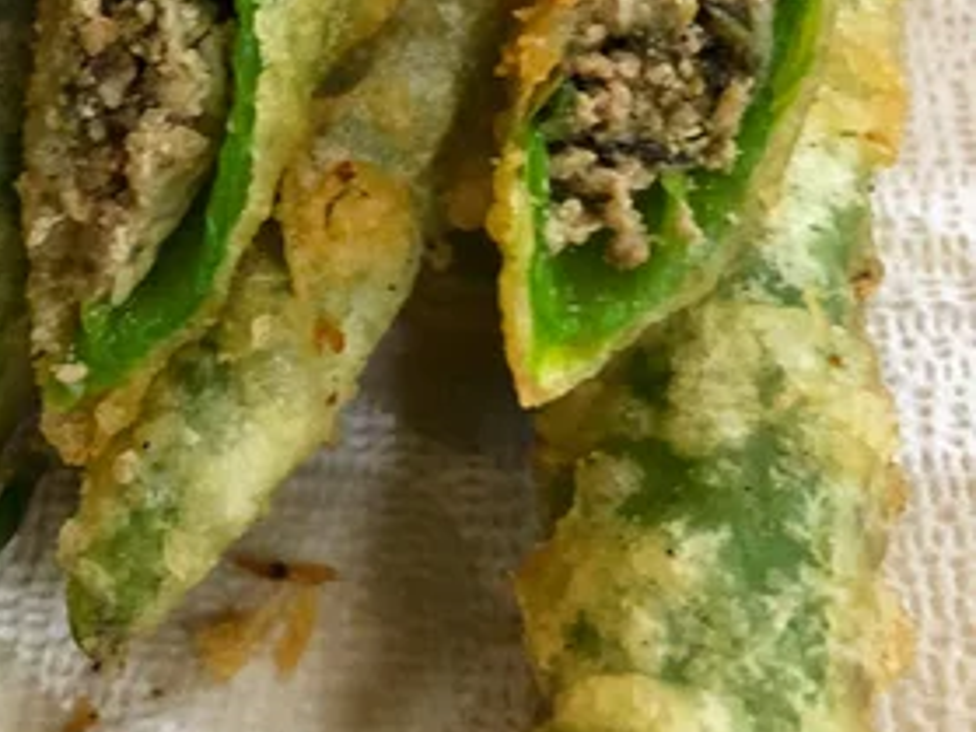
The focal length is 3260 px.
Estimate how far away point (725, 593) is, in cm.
20.6
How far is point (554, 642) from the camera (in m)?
0.21
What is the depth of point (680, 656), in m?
0.20
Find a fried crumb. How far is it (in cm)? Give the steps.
Location: (267, 618)
Endpoints: (211, 677), (320, 565)
Span in the image = sqrt((320 - 211)**2 + (677 - 565)**2) = 156 px
Physical span ~ 1.1 cm
Depth = focal length * physical span / span in the image = 3260 * 1.1 / 156 = 23.0 cm
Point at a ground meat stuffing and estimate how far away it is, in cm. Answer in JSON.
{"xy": [134, 50], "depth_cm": 20.9}
